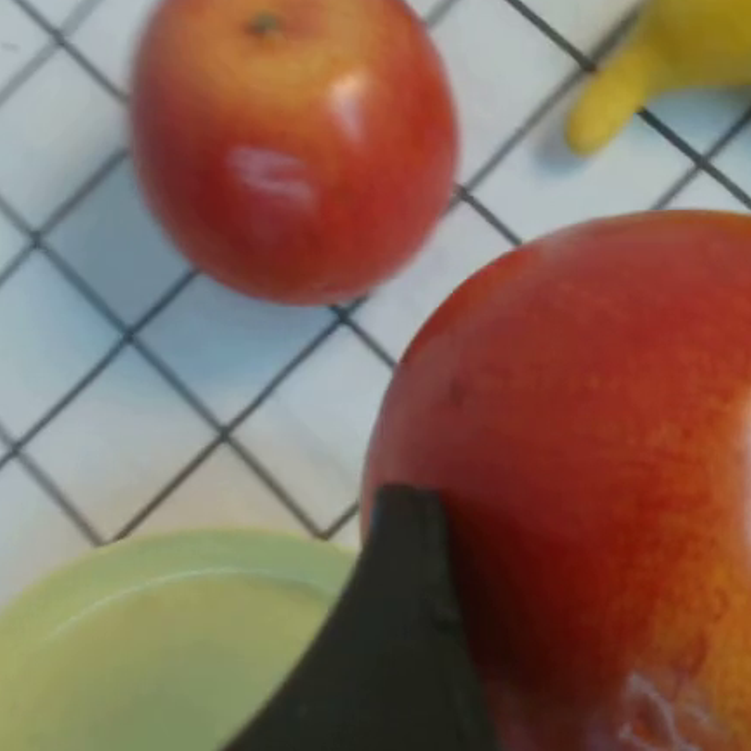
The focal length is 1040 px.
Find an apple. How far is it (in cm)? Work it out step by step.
Pixel: (295, 136)
Edges: (132, 123), (457, 123)
Size in the image = 457 - 132 = 325 px
True size ~ 7.2 cm
Depth = focal length * true size / size in the image = 1040 * 7.2 / 325 = 23.0 cm
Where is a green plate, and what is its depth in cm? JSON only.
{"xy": [153, 646], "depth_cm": 28.4}
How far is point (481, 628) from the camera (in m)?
0.095
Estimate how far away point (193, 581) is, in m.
0.280
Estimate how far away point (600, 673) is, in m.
0.086
